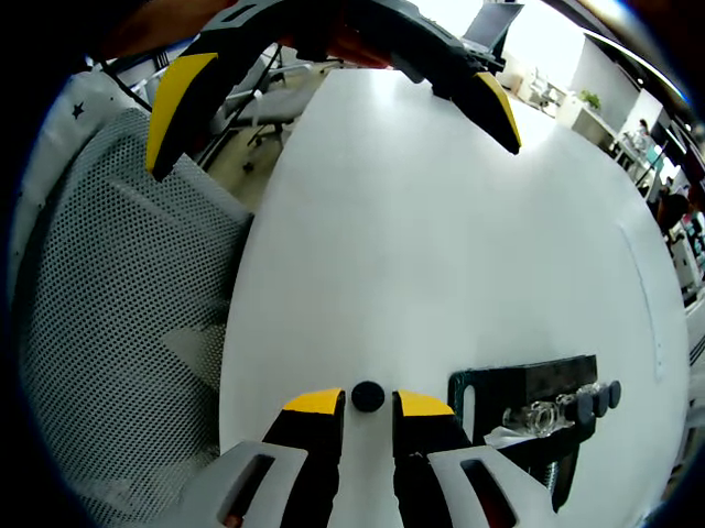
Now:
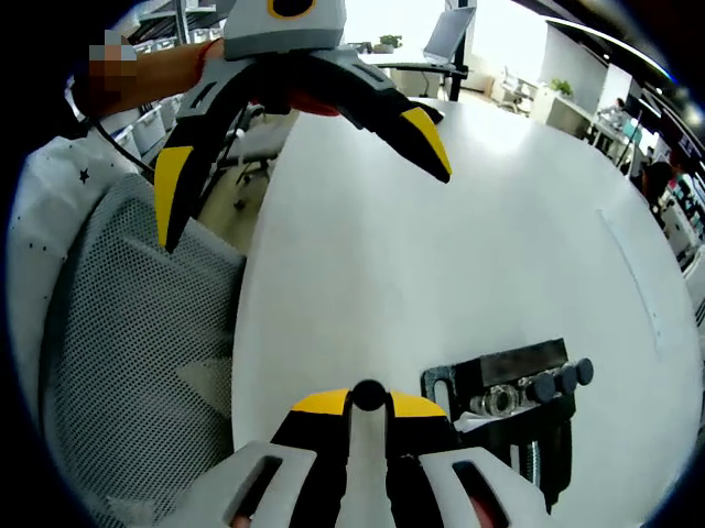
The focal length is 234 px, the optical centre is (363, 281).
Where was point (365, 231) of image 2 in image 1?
[397, 201]
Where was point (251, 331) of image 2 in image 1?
[251, 303]
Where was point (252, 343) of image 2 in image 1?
[251, 318]
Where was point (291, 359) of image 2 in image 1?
[297, 343]
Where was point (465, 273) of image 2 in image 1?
[503, 266]
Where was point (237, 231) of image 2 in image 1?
[244, 192]
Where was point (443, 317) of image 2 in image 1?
[478, 312]
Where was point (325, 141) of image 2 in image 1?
[355, 103]
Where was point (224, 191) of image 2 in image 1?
[234, 151]
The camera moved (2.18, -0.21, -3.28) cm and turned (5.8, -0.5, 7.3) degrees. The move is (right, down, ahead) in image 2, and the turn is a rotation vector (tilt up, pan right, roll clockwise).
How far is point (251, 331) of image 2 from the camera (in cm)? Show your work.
Same point in image 1: (251, 303)
Lens distortion: too large to triangulate
Depth by eye ≈ 18.4 cm
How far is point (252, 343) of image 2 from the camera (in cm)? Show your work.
Same point in image 1: (251, 318)
Lens distortion: too large to triangulate
Depth by eye ≈ 17.9 cm
